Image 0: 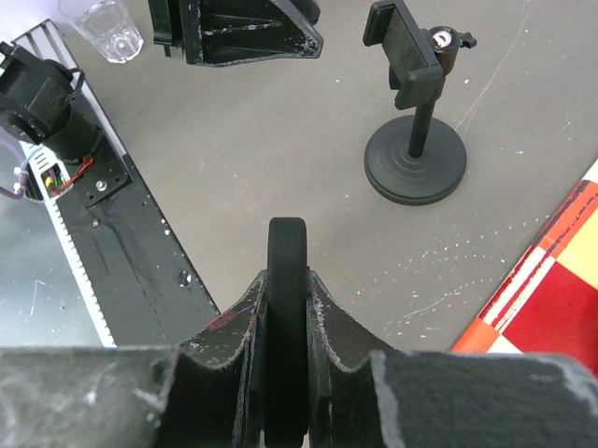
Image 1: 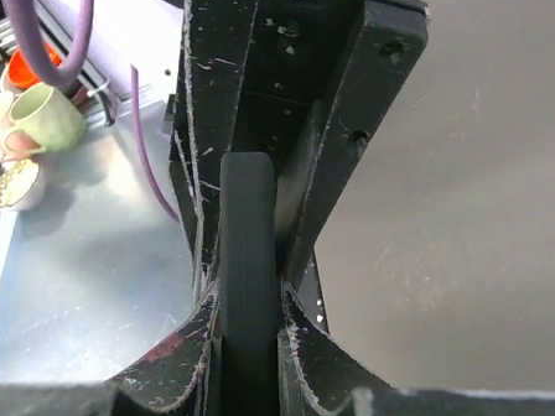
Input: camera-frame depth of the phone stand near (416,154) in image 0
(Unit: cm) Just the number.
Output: 39.9
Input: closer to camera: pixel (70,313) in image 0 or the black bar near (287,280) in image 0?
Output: black bar near (287,280) in image 0
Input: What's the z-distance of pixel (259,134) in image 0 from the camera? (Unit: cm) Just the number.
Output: 47.6
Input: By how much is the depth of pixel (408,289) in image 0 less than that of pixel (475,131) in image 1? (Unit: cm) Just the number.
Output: 15.6
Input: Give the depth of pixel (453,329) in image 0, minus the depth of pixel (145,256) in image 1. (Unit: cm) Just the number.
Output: -25.5
